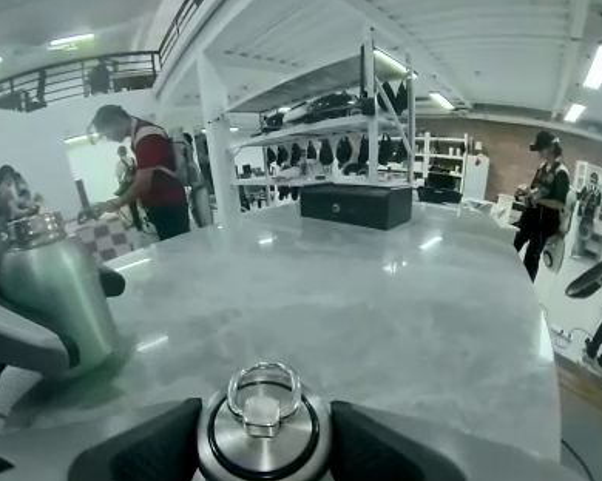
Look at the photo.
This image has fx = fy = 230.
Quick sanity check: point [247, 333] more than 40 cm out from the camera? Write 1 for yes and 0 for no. 0
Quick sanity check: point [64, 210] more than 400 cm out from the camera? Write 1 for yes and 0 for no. 0
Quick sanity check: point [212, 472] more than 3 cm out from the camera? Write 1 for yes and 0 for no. 1
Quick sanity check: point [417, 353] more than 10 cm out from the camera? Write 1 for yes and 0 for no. 1
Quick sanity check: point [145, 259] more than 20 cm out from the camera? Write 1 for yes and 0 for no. 1
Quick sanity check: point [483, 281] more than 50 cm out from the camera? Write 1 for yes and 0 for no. 0
